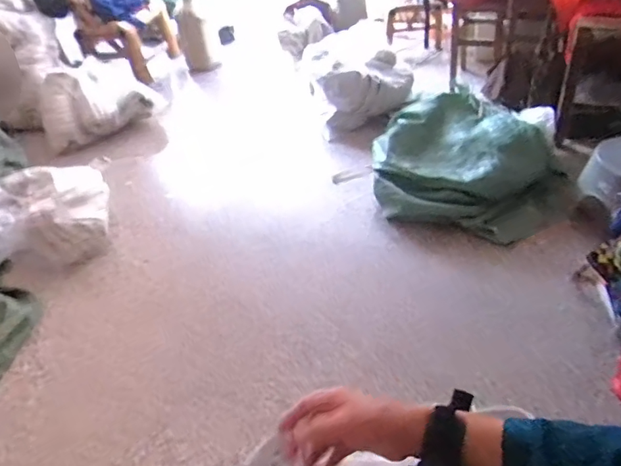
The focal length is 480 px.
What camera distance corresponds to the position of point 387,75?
6.629 ft

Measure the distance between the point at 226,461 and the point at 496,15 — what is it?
6.989ft

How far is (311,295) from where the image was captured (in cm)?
141.6

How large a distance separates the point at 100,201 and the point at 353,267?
0.870 metres

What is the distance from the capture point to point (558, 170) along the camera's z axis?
1.576 m

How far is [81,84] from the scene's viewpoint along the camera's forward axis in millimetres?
2191

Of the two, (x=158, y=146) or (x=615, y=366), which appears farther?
(x=158, y=146)

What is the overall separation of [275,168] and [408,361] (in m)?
1.268

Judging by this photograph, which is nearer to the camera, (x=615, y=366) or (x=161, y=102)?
(x=615, y=366)

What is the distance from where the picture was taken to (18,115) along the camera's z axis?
85.86 inches

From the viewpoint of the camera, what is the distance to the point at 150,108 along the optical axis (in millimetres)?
2239

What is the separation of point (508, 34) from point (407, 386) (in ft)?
5.754

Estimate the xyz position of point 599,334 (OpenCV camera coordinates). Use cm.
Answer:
(69.4, 24.4, 110.7)

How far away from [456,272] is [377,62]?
1.129 meters

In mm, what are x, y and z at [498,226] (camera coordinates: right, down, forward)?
(577, -21, 1441)

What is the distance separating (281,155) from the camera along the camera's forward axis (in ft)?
7.357

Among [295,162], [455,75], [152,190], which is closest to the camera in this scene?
[152,190]

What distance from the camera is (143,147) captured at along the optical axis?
2.174 m

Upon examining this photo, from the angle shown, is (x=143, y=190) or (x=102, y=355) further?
(x=143, y=190)

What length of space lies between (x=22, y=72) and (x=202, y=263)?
133.6 centimetres

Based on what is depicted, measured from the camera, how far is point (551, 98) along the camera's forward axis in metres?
2.036

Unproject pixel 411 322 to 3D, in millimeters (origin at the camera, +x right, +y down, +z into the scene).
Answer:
(260, 231, 1221)

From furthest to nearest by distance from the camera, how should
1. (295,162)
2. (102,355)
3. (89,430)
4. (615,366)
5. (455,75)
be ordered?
1. (455,75)
2. (295,162)
3. (102,355)
4. (89,430)
5. (615,366)
